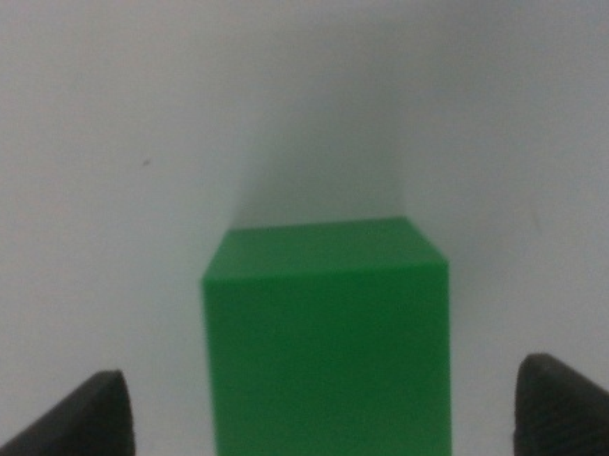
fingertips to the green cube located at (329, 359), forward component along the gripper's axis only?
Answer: 1.1 cm
